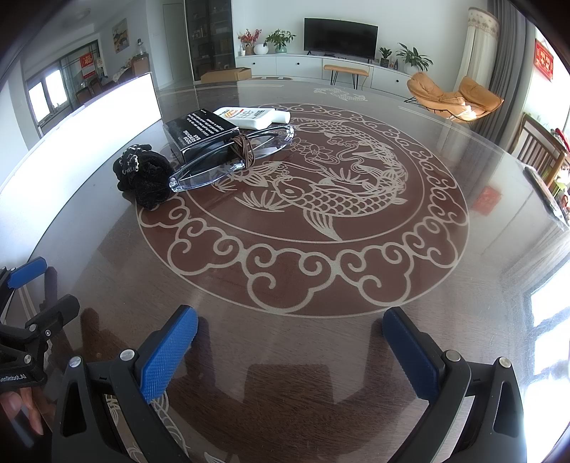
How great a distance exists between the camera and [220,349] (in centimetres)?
9.9

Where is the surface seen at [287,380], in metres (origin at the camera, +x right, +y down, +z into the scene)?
(-0.001, 0.065, 0.091)

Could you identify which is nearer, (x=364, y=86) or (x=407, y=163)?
(x=407, y=163)

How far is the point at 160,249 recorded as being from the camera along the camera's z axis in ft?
0.435

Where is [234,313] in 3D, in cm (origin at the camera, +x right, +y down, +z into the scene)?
(-2.9, 3.7, 11.1)

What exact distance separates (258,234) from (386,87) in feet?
8.920

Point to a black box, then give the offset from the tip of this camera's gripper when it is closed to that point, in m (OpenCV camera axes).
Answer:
(201, 130), offset (-0.081, -0.141, 0.041)

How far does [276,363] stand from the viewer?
9.6cm

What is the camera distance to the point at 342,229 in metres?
0.144

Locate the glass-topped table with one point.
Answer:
(321,278)

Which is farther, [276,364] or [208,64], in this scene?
[208,64]

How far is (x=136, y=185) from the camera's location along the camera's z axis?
14.8 centimetres

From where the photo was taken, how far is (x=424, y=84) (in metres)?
1.253

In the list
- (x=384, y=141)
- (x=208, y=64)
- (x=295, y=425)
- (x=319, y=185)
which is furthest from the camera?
(x=208, y=64)

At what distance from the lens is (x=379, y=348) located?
9.9 centimetres

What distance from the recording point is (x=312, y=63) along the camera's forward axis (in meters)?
1.906

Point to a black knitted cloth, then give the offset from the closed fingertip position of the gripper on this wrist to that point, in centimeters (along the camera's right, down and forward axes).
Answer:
(144, 176), offset (-11.9, -9.2, 1.6)

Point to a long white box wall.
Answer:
(82, 142)

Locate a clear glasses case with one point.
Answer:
(232, 159)

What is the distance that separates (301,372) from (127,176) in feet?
0.643

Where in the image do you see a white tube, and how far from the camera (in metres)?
[253, 116], 0.228 metres

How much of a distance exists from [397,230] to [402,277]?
1.53 inches

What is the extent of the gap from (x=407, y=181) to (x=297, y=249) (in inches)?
5.31
